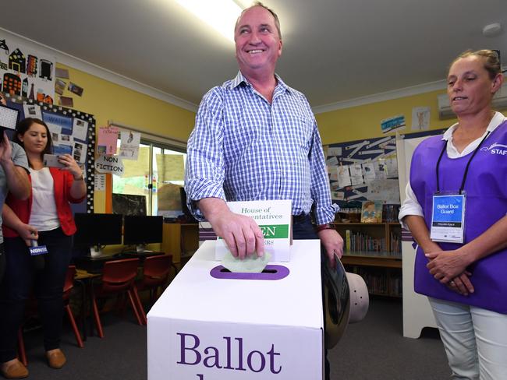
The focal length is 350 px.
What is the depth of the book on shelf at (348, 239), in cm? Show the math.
Endpoints: (348, 229), (348, 251)
Physical size ≈ 30.5 cm
Size in the image = 251 − 229 = 22 px
Depth = focal length × physical size / size in the image = 350 × 30.5 / 22 = 485.2 cm
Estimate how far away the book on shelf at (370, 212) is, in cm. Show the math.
Endpoints: (371, 201), (371, 223)
Physical size ≈ 30.7 cm
Size in the image = 223 − 201 = 22 px
Depth = focal length × physical size / size in the image = 350 × 30.7 / 22 = 488.4 cm
